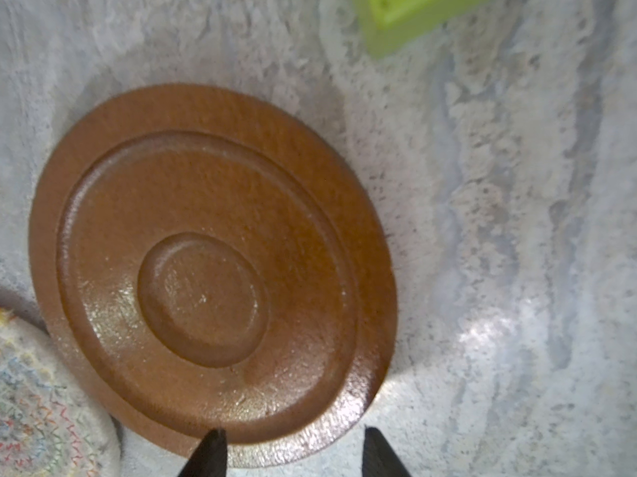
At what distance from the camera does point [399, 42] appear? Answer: 74 millimetres.
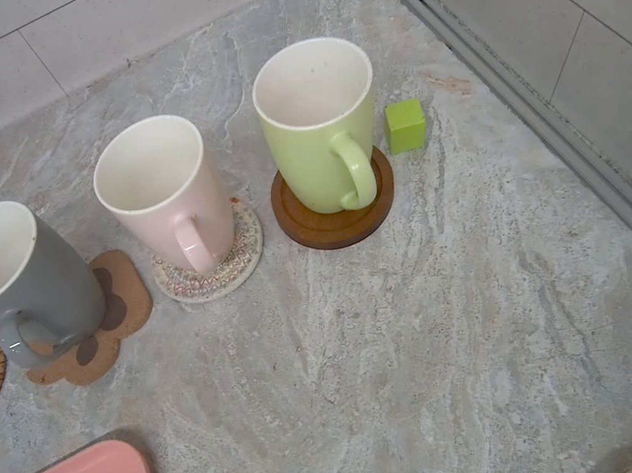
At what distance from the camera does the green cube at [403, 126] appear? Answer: 374 millimetres.
